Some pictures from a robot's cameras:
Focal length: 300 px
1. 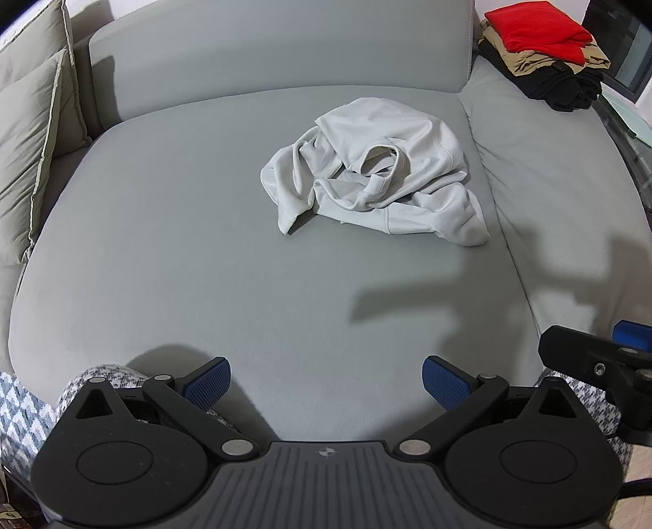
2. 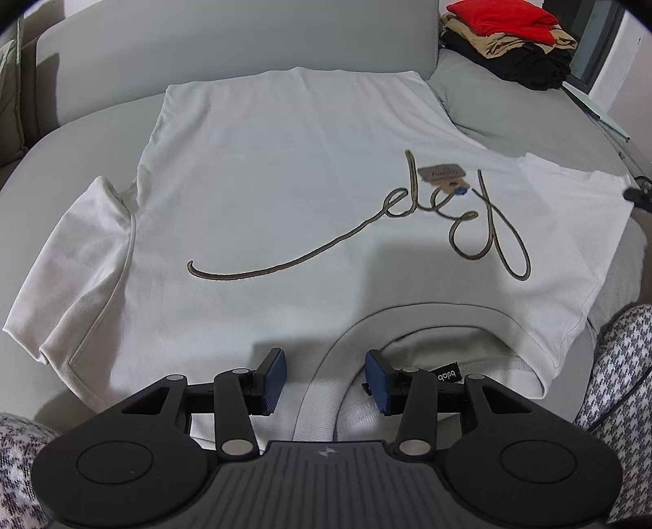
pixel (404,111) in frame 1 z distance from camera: 14 inches.
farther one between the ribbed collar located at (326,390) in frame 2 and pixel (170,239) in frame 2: Pixel (170,239) in frame 2.
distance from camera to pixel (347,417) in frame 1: 11 inches.
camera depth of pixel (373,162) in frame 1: 14 inches.
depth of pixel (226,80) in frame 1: 21 inches.
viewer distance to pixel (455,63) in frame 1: 18 inches.
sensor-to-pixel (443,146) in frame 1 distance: 13 inches.
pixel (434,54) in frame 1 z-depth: 18 inches.
